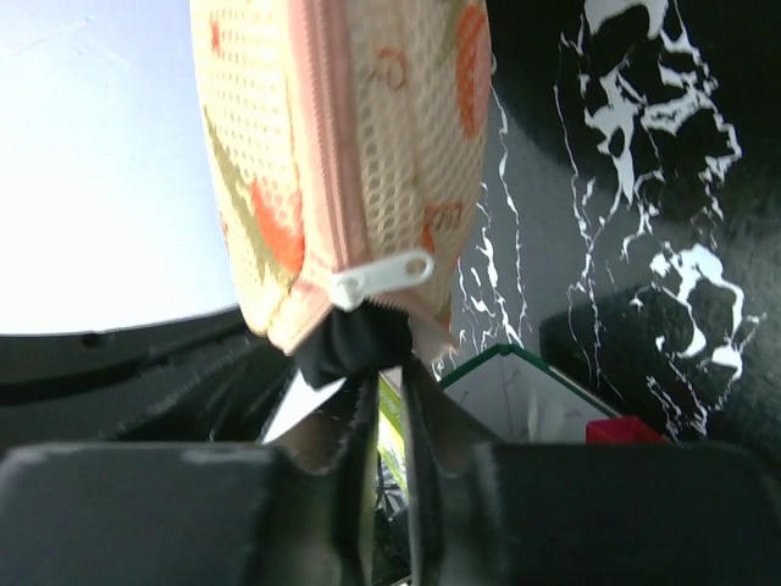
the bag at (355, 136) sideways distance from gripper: 6 mm left.
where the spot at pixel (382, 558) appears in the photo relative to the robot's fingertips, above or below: Below.
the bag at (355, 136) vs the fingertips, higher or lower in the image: Higher.
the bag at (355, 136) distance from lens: 94 mm.
